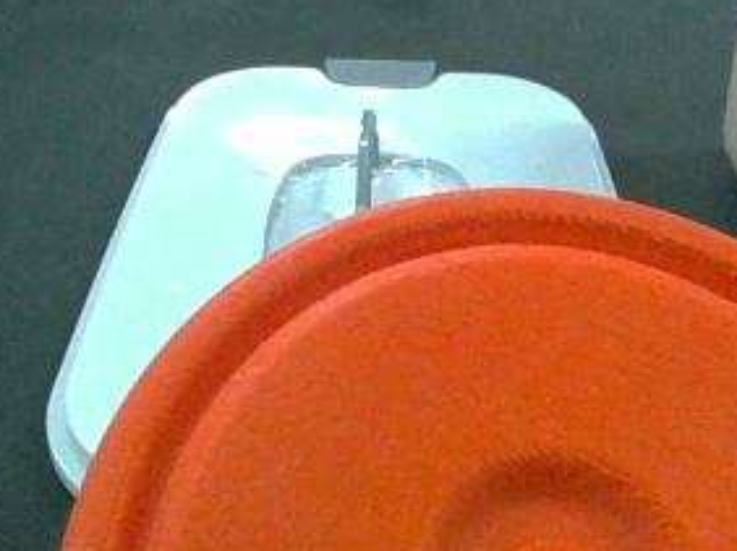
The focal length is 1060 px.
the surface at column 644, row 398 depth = 3.0 inches
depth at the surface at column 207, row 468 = 3.0 inches
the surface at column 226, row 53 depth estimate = 26.8 inches
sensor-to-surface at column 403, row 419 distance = 3.0 inches
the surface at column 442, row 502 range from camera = 3.0 inches
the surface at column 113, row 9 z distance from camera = 29.1 inches
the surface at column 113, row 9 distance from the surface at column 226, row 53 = 4.5 inches
